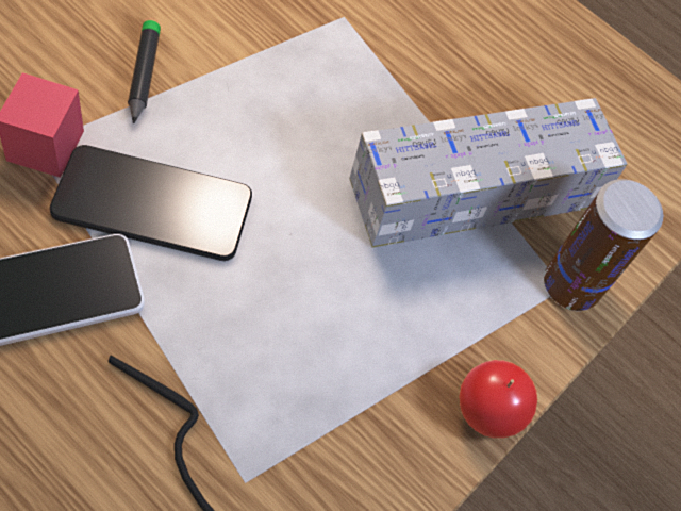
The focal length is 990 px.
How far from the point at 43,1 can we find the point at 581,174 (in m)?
0.520

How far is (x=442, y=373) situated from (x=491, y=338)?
0.055 m

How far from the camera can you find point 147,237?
815mm

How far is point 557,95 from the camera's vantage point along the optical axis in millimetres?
964

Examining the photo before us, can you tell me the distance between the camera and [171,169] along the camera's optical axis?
0.850 m

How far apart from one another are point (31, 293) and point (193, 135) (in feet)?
0.667

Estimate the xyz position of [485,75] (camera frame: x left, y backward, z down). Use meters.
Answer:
(-0.142, -0.964, -0.176)

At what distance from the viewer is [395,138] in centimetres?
82.0

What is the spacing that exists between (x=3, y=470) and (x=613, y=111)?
2.101ft

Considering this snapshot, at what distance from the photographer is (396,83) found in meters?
0.941

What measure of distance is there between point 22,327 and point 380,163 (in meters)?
0.309

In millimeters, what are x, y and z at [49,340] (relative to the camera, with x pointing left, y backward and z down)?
(226, -770, 66)

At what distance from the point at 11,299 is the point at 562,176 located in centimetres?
45.8

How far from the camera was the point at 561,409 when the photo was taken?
177.3 centimetres

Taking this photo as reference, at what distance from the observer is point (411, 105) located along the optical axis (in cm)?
93.1

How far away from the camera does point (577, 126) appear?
2.805 feet

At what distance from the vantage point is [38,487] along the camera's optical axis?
0.715 meters

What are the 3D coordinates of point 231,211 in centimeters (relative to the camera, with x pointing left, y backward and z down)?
(9.2, -83.8, -3.7)
